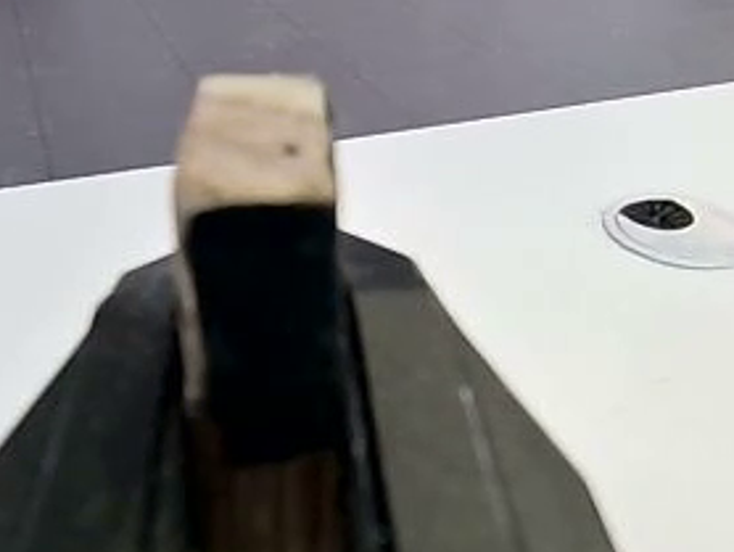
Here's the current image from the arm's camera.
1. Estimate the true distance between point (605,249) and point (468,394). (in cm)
I'd say 31.8 cm.
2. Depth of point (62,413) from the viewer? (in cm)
About 6.5 cm.
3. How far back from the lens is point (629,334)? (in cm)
It's about 32.6 cm away.
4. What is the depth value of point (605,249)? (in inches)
Around 14.7 in.
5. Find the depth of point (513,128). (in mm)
Around 473 mm.
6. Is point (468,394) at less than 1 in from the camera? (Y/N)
N
